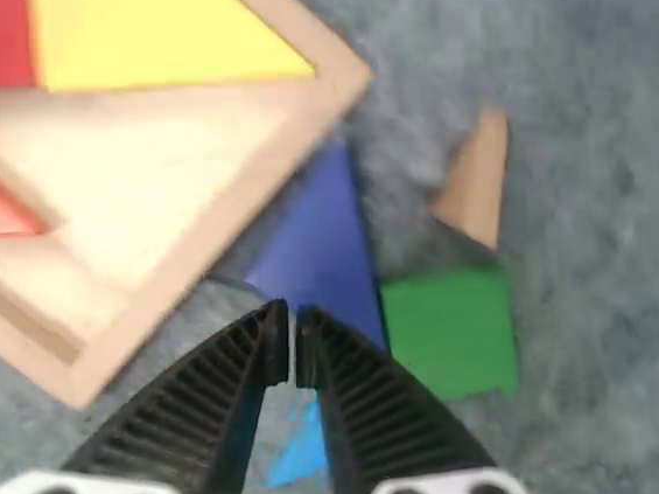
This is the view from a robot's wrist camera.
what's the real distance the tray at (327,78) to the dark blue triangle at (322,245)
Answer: Approximately 45 mm.
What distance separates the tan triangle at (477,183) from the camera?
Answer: Its depth is about 141 mm.
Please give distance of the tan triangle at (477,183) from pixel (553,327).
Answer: Around 53 mm, point to point.
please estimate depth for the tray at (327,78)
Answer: It's 141 mm away.
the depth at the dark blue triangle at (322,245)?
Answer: About 145 mm.
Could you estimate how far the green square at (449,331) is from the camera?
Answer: About 151 mm.
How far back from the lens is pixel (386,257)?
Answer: It's 154 mm away.
